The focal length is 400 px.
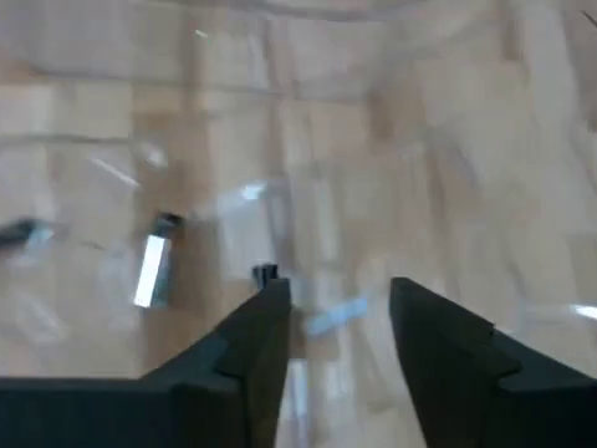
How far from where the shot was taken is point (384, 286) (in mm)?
249

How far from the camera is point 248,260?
24.1 centimetres

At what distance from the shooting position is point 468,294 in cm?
25.5

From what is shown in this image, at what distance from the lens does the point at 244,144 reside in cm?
25.3

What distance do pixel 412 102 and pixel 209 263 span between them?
0.172 m

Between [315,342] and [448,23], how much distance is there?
24.5 centimetres

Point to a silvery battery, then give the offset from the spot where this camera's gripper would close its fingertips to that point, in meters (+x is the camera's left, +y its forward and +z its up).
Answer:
(152, 269), offset (0.097, 0.124, -0.006)

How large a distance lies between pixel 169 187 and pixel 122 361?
10.1cm

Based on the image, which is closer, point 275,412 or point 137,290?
point 275,412

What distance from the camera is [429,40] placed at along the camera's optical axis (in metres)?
0.286

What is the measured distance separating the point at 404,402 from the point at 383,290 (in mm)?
67

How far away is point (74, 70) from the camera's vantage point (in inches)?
9.77

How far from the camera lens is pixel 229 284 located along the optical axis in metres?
0.237

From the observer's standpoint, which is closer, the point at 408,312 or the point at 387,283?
the point at 408,312

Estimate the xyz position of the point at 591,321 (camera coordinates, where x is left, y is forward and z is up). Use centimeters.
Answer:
(-19.8, 26.3, -6.6)

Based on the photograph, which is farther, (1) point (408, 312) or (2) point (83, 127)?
(2) point (83, 127)

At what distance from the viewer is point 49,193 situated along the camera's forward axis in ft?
0.765

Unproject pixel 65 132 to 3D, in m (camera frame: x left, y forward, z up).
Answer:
(0.138, 0.241, 0.054)
